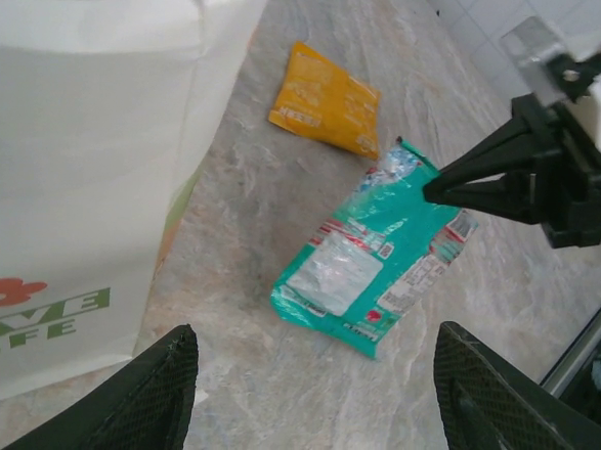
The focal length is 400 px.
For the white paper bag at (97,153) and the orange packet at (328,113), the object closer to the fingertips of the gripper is the white paper bag.
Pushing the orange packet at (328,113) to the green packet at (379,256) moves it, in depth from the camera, closer
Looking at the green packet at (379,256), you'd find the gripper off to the left in this shot.
